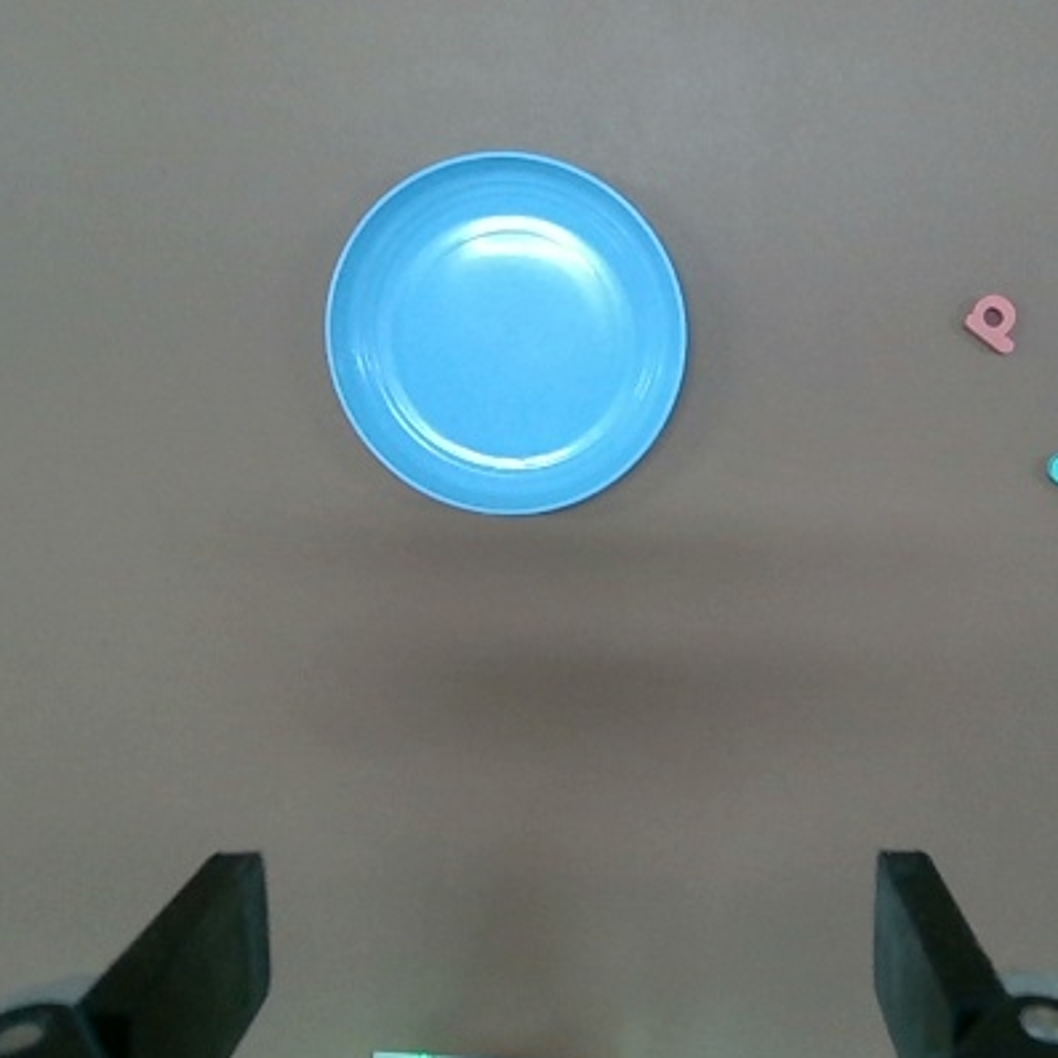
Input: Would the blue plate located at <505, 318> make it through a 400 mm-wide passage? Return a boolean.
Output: True
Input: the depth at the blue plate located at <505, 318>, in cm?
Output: 58.3
